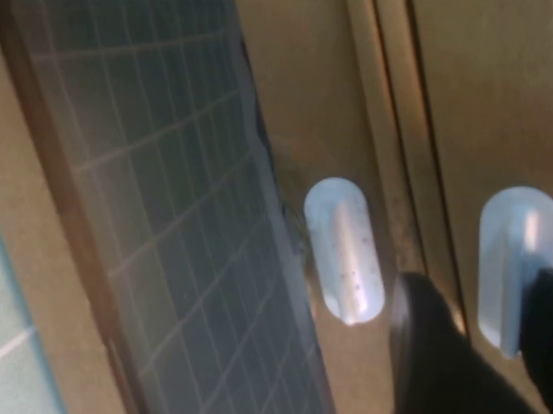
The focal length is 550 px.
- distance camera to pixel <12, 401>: 7.6 inches
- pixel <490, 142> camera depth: 4.5 inches
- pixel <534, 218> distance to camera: 4.4 inches
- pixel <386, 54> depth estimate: 4.6 inches
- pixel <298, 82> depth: 5.0 inches
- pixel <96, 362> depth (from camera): 7.6 inches
